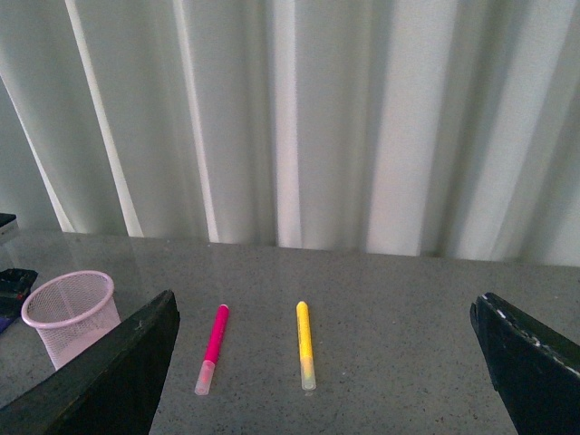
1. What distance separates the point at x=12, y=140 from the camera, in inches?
25.8
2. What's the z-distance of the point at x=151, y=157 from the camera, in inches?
24.8
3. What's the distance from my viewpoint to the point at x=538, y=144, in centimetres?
53.4
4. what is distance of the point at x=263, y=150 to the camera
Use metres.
0.617
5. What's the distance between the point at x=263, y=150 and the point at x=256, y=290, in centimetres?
23.5
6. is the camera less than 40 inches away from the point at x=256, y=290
Yes
